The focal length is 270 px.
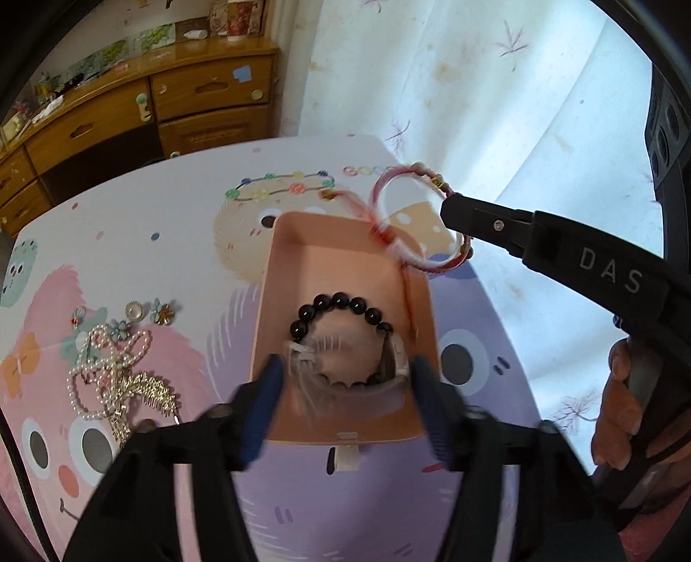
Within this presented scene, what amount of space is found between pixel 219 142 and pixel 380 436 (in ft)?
2.781

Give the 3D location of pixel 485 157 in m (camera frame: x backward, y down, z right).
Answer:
(-0.245, -0.156, 0.163)

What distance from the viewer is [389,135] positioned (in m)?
0.365

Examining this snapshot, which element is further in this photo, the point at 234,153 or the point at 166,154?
the point at 166,154

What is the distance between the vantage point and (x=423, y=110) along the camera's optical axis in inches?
10.45

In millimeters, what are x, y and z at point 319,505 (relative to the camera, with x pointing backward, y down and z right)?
(-155, 162, -19)

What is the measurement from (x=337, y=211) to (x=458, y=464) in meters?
0.271

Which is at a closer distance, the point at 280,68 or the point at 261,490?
the point at 261,490

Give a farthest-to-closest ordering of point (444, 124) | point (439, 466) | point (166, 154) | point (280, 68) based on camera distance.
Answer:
1. point (166, 154)
2. point (280, 68)
3. point (444, 124)
4. point (439, 466)

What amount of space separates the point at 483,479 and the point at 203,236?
28.1 cm

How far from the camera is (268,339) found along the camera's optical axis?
182 mm

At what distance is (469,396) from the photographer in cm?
22.0

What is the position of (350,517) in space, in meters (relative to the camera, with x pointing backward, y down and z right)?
(-0.153, 0.176, 0.006)

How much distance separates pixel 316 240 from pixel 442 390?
18.8 centimetres

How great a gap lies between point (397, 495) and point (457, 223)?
8.09 inches

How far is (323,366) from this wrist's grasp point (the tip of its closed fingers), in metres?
0.080

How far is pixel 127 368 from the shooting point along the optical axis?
6.50 inches

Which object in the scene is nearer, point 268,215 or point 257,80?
point 268,215

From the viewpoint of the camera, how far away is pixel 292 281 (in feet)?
0.754

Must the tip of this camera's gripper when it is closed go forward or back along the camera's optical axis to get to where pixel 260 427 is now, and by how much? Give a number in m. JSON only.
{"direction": "back", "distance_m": 0.050}

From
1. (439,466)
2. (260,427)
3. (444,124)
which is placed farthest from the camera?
(444,124)

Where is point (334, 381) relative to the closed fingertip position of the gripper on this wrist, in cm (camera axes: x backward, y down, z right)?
(-7.2, 3.5, -0.7)

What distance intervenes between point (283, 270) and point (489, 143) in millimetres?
272

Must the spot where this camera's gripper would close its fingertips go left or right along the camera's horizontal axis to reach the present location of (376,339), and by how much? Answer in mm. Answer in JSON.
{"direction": "right", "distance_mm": 28}

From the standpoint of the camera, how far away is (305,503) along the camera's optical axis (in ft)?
0.505

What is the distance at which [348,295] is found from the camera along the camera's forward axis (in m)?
0.228

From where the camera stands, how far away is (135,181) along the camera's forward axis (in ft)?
0.832
